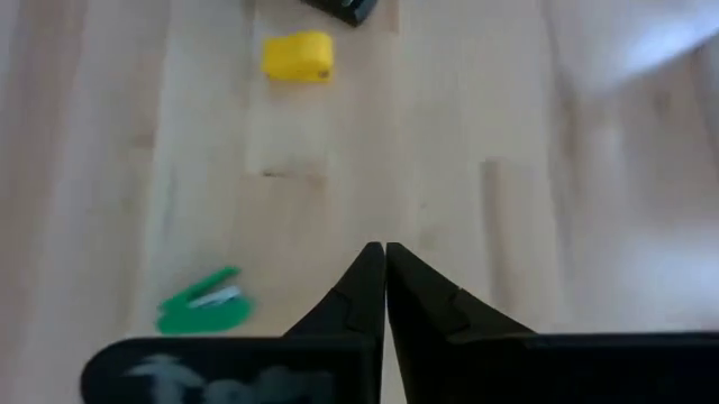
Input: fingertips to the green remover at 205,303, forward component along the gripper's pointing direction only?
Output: 4.0cm
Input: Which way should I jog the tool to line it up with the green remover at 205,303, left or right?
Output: left
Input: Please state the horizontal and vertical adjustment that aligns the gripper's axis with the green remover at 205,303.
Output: 7.8cm to the left / 4.4cm down
